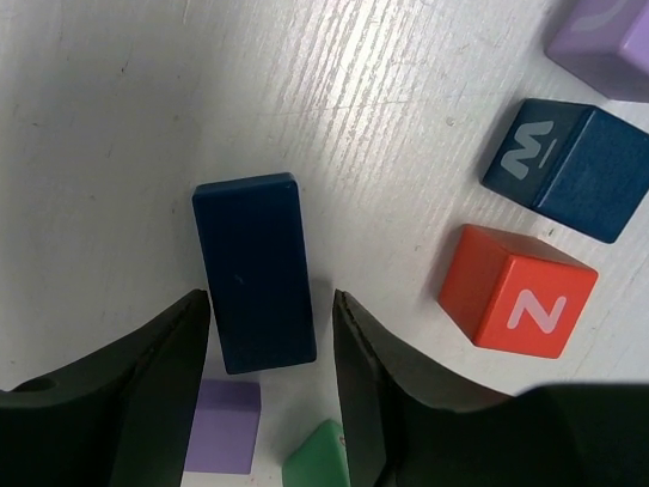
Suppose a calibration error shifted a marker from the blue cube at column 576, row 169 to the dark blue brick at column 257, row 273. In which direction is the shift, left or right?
left

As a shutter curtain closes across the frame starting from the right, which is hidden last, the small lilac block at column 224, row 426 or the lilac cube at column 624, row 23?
the small lilac block

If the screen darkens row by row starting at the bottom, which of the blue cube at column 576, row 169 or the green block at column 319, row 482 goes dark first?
the green block

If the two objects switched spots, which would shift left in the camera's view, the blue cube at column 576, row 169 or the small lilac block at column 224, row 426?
the blue cube

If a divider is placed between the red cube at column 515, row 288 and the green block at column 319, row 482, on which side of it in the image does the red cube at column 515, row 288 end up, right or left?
right

